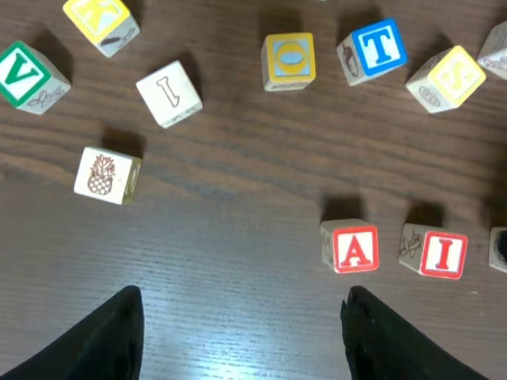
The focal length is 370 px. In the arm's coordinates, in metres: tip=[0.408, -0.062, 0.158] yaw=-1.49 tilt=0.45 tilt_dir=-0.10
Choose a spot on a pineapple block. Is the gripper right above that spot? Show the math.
Pineapple block: at (107, 177)
Where the gripper would land: (219, 222)
Offset right in the picture ≈ -0.070 m
Offset up in the picture ≈ 0.032 m
Picture right, in the arm's axes = (cos(yaw), sin(yaw)) = (cos(-1.49), sin(-1.49)) = (0.081, -0.997)
Picture up, in the arm's axes = (-sin(yaw), cos(yaw)) = (0.997, 0.081)
Move = offset right · picture right + offset up · picture up = -0.070 · (0.081, -0.997) + 0.032 · (0.997, 0.081) = (0.026, 0.072) m
New position = tip + move = (0.408, -0.062) + (0.026, 0.072) = (0.434, 0.010) m
Distance to move = √(0.026² + 0.072²) = 0.077 m
Lined up (within 0.02 m)? 0.077 ≥ 0.02, so no
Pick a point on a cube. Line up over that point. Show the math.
Cube: at (370, 51)
Where the gripper would land: (219, 222)
Offset right in the picture ≈ 0.094 m
Offset up in the picture ≈ 0.113 m
Picture right, in the arm's axes = (cos(yaw), sin(yaw)) = (cos(-1.49), sin(-1.49)) = (0.081, -0.997)
Picture up, in the arm's axes = (-sin(yaw), cos(yaw)) = (0.997, 0.081)
Move = offset right · picture right + offset up · picture up = 0.094 · (0.081, -0.997) + 0.113 · (0.997, 0.081) = (0.120, -0.085) m
New position = tip + move = (0.408, -0.062) + (0.120, -0.085) = (0.528, -0.147) m
Distance to move = √(0.120² + (-0.085)²) = 0.147 m
Lined up to begin with (within 0.02 m)? 0.147 ≥ 0.02, so no
